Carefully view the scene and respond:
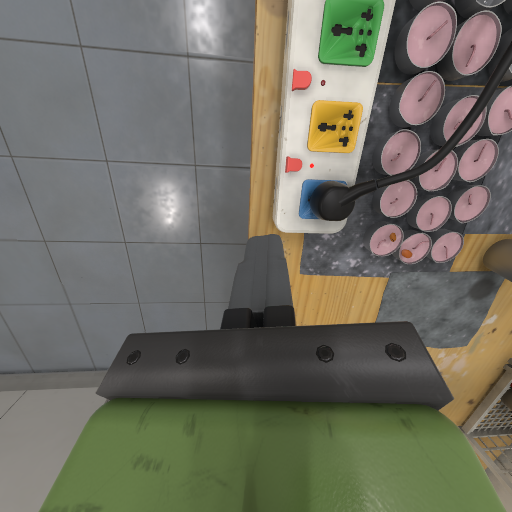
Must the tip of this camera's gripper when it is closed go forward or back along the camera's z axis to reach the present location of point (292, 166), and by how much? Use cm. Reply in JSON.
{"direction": "forward", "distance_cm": 4.4}

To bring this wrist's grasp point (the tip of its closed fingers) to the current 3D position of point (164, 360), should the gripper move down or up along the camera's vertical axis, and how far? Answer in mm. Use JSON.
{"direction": "down", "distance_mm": 31}

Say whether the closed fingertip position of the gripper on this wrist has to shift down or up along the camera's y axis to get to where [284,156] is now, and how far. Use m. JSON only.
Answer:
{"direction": "up", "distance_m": 0.087}

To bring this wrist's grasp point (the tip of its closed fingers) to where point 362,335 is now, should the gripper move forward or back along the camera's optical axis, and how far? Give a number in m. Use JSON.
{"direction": "back", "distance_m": 0.073}

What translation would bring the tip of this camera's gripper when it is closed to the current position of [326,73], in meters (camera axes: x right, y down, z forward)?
(0.045, -0.139, 0.023)

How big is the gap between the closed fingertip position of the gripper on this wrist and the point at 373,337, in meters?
0.080

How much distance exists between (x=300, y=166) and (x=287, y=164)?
0.039ft

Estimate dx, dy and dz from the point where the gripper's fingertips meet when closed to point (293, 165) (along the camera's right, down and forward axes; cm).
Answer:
(2.4, -7.9, 4.4)

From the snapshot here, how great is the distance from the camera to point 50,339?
3.874 ft

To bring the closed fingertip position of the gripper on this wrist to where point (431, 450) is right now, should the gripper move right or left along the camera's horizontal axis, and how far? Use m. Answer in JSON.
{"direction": "right", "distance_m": 0.026}

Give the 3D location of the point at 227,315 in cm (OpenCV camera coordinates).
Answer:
(-1.1, 2.3, 7.9)

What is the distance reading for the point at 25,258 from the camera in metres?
0.978

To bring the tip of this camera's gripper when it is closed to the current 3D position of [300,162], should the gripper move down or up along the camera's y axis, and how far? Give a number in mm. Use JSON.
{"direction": "up", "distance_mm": 81}

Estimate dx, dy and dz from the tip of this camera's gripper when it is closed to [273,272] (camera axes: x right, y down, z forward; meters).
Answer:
(0.000, 0.006, -0.038)

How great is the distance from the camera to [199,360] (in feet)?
0.206

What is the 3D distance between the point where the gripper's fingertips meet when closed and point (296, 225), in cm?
8.3

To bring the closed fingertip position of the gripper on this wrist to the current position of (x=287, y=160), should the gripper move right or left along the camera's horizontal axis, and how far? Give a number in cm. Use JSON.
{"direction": "right", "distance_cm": 1.9}

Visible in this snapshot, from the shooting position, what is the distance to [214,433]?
0.157 ft
